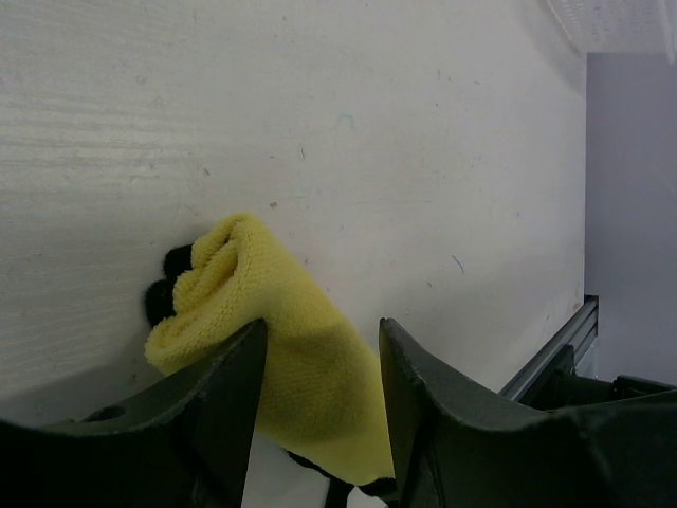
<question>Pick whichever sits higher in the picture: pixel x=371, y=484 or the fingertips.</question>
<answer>The fingertips are higher in the picture.</answer>
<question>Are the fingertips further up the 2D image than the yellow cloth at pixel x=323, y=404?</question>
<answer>Yes.</answer>
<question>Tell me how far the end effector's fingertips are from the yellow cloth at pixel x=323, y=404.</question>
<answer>That's about 31 mm.</answer>
